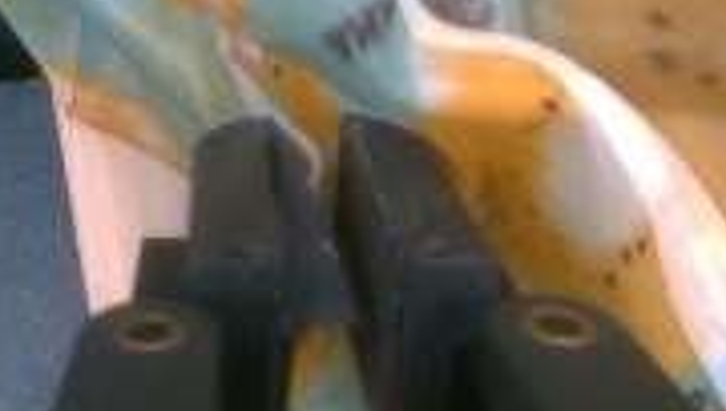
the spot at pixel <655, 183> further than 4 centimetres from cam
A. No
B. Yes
B
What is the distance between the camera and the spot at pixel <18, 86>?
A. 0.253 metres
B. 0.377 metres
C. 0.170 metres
A
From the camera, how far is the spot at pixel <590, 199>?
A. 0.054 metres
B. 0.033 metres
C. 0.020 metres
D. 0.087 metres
D
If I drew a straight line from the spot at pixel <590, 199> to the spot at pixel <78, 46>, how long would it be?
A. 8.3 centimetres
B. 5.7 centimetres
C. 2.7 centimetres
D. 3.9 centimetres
A
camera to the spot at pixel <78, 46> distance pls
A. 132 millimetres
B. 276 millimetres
A
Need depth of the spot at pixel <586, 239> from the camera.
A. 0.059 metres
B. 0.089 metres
B
